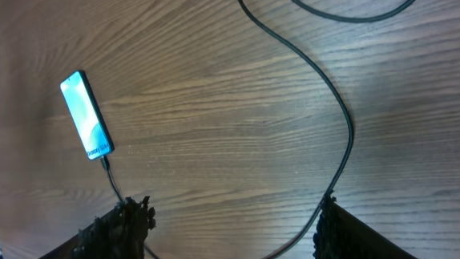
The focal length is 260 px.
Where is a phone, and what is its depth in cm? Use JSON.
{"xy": [86, 116], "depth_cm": 46.9}
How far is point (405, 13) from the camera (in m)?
0.244
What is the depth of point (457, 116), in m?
0.241
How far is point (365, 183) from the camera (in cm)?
28.9
